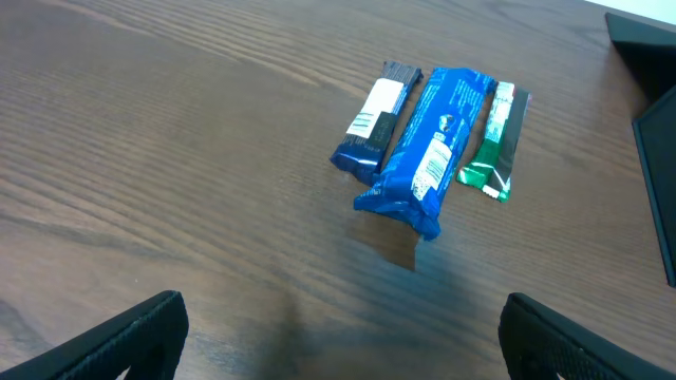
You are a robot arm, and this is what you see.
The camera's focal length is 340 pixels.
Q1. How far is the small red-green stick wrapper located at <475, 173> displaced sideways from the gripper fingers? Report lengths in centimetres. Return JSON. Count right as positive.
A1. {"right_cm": 10.0}

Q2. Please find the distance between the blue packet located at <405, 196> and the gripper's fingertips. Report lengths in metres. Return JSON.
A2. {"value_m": 0.123}

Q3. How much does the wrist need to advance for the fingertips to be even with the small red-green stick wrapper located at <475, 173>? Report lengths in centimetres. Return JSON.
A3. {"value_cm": 16.2}

